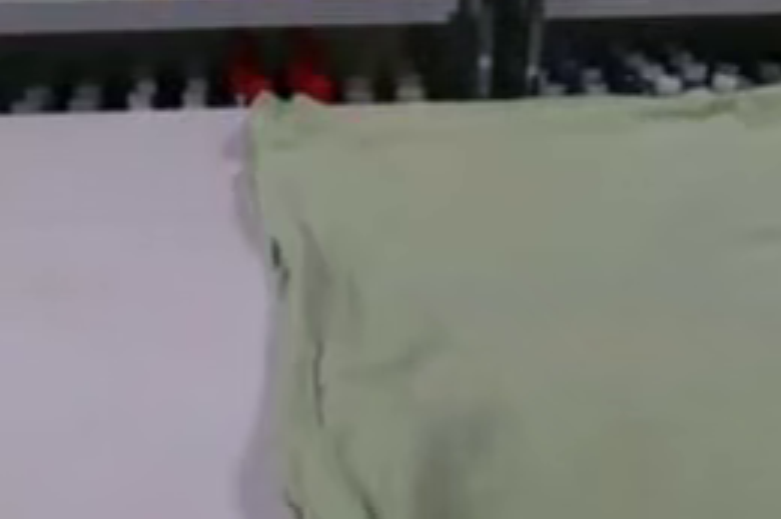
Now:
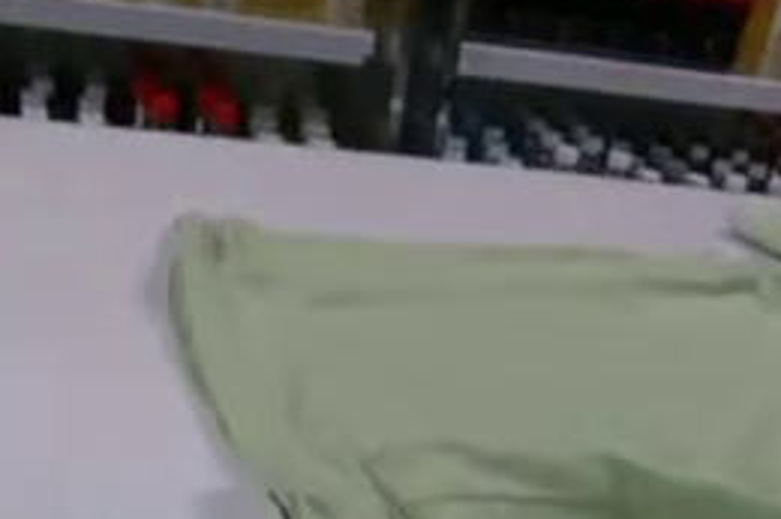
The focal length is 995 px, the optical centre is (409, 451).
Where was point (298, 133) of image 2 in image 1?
[392, 97]
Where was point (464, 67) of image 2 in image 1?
[552, 10]
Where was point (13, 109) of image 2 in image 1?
[120, 107]
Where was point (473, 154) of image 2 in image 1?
[568, 94]
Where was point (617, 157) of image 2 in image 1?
[722, 81]
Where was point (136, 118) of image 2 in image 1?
[236, 102]
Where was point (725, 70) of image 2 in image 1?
out of view
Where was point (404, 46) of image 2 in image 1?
out of view
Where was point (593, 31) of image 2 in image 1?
out of view
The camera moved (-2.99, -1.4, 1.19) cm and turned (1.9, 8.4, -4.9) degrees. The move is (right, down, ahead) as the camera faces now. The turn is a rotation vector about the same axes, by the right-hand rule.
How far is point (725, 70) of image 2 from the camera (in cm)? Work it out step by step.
Same point in image 1: out of view, so can't triangulate
Estimated depth ≈ 138.1 cm
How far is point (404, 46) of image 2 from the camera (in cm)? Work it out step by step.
Same point in image 1: out of view, so can't triangulate
Estimated depth ≈ 117.3 cm
